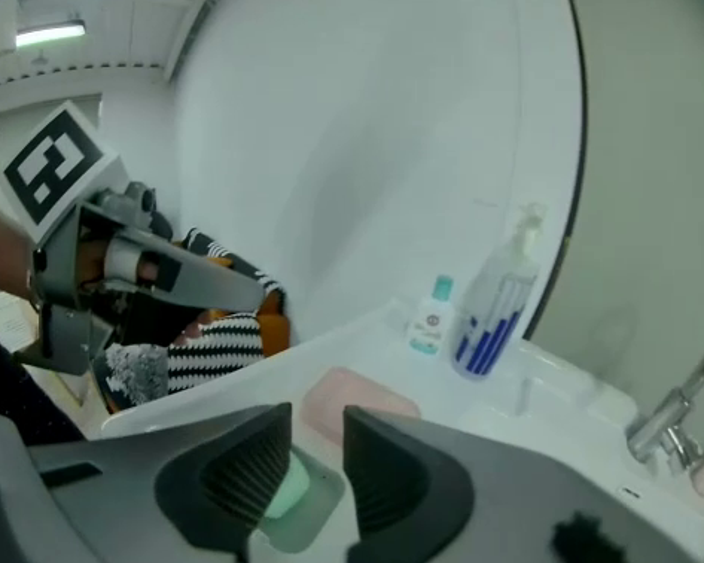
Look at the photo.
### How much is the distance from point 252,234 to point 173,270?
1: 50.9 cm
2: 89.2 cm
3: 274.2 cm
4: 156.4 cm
2

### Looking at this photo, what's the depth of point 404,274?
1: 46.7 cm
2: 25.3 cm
1

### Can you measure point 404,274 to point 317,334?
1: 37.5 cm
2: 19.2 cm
1

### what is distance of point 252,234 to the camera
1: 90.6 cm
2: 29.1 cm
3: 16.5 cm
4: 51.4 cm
1

